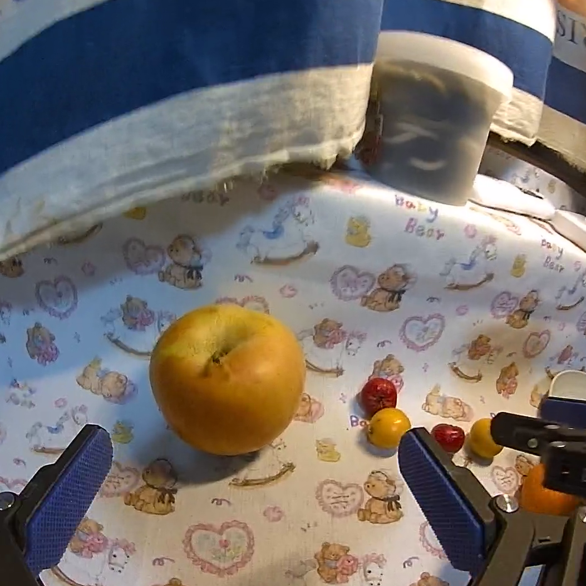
| nearest to cam (the striped cloth at column 121, row 80|the lidded tub) | The striped cloth. |
| object width the big yellow apple | 0.077 metres. |
| the bear-print cloth at column 231, row 547 depth | 0.148 metres. |
| true distance the lidded tub at column 434, row 130 to the bear-print cloth at column 231, row 547 | 0.260 metres. |
